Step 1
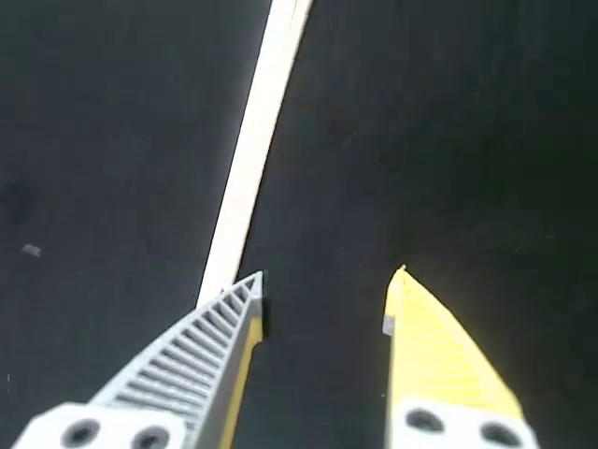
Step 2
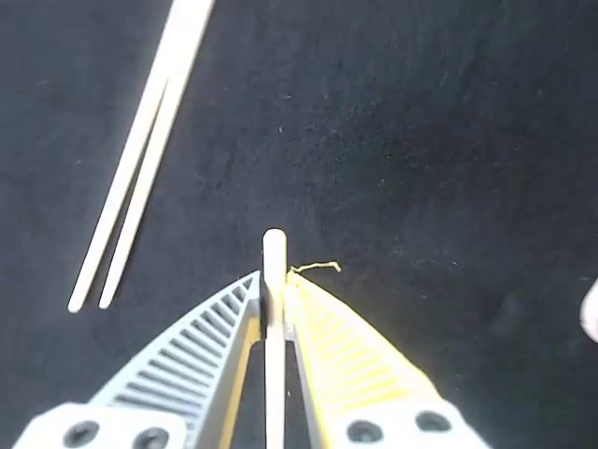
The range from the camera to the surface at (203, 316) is 11 cm.
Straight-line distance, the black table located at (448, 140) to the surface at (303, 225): 7 cm.
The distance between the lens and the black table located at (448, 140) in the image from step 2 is 18 cm.
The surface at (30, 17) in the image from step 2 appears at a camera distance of 17 cm.
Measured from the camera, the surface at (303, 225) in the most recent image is 19 cm away.
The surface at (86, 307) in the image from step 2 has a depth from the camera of 21 cm.
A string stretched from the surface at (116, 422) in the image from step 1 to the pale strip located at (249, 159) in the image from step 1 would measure 16 cm.
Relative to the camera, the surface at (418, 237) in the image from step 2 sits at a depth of 19 cm.
